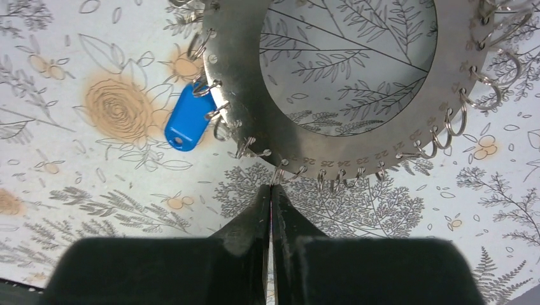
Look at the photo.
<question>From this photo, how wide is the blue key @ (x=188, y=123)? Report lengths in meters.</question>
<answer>0.02 meters</answer>
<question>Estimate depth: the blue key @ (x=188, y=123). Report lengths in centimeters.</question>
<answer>17 centimeters</answer>
